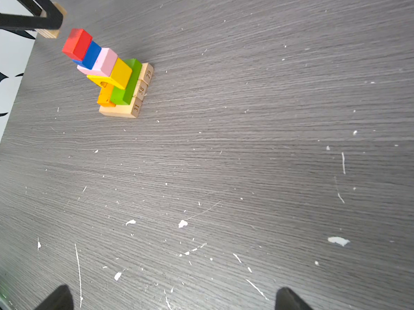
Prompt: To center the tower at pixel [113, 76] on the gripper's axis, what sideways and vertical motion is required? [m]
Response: Left 0.08 m, then up 0.04 m

